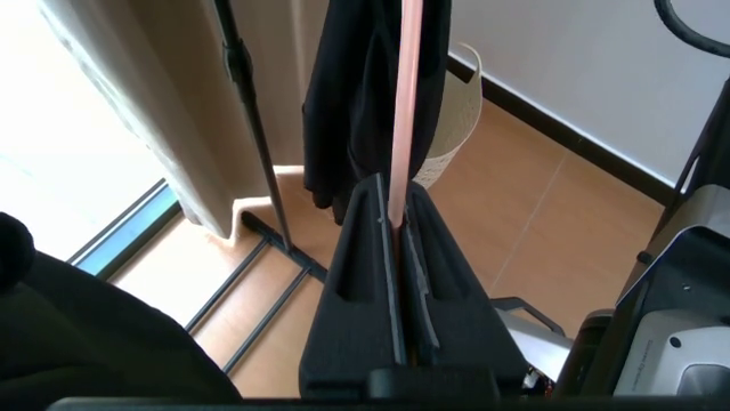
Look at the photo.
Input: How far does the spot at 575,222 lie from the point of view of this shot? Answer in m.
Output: 1.328 metres or so.
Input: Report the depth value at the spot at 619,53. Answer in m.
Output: 1.131 metres from the camera.
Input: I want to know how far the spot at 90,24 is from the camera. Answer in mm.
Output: Somewhere near 480 millimetres.
